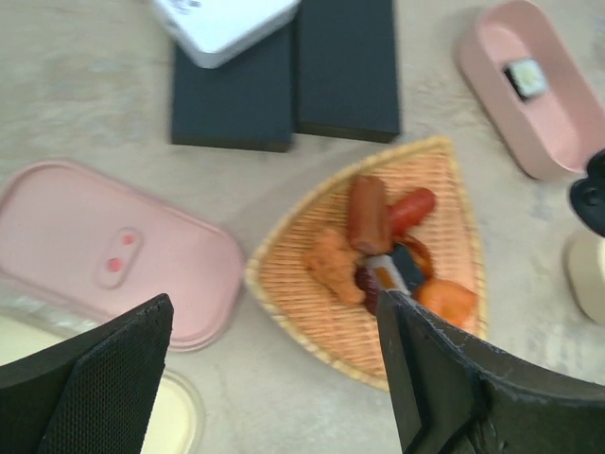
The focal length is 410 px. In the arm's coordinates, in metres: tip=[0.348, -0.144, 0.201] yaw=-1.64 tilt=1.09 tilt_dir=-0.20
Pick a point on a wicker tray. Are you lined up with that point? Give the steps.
Wicker tray: at (334, 330)
Spot straight below the gripper: (232, 312)
Gap right in the picture ~ 0.079 m
Gap up in the picture ~ -0.014 m
Picture right, in the arm's axes = (cos(yaw), sin(yaw)) = (cos(-1.64), sin(-1.64)) = (-0.069, -0.998)
Picture up, in the arm's axes = (-sin(yaw), cos(yaw)) = (0.998, -0.069)
Move = gap right * picture right + gap up * picture up = 0.079 * (-0.069, -0.998) + (-0.014) * (0.998, -0.069) = (-0.019, -0.078) m
Goal = tip + move = (0.348, -0.144) + (-0.019, -0.078) = (0.329, -0.222) m
Distance to move = sqrt((-0.019)**2 + (-0.078)**2) = 0.080 m
Lined up (within 0.02 m)? 0.080 >= 0.02, so no
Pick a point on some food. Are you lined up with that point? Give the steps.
Food: at (368, 226)
Spot straight below the gripper: (232, 312)
Gap right in the picture ~ 0.094 m
Gap up in the picture ~ 0.064 m
Picture right, in the arm's axes = (cos(yaw), sin(yaw)) = (cos(-1.64), sin(-1.64)) = (-0.069, -0.998)
Picture up, in the arm's axes = (-sin(yaw), cos(yaw)) = (0.998, -0.069)
Move = gap right * picture right + gap up * picture up = 0.094 * (-0.069, -0.998) + 0.064 * (0.998, -0.069) = (0.057, -0.098) m
Goal = tip + move = (0.348, -0.144) + (0.057, -0.098) = (0.405, -0.242) m
Distance to move = sqrt(0.057**2 + (-0.098)**2) = 0.113 m
Lined up (within 0.02 m)? 0.113 >= 0.02, so no
